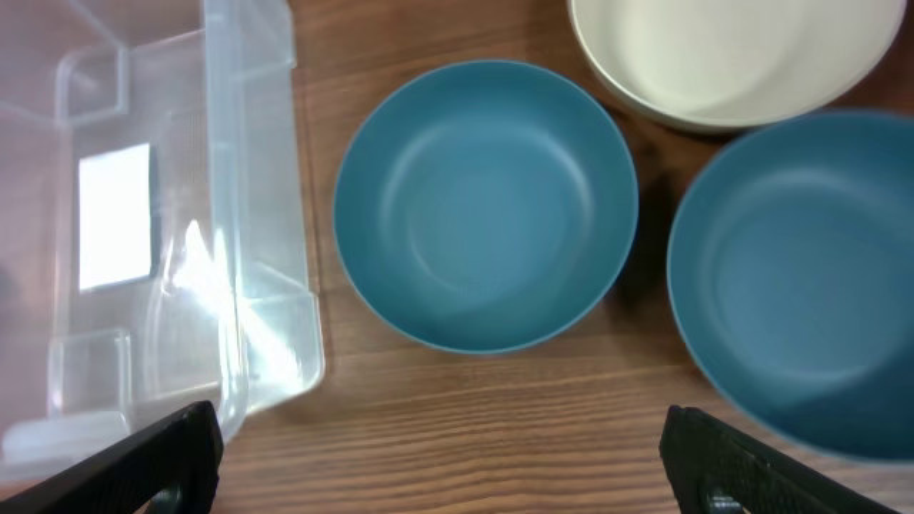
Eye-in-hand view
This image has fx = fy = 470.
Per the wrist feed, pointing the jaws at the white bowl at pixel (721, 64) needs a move up.
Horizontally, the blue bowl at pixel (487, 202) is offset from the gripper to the right.
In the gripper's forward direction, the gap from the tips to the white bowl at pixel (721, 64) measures 12 inches.
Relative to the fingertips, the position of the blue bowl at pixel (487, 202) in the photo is higher.
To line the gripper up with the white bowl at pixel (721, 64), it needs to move 8 inches to the right.
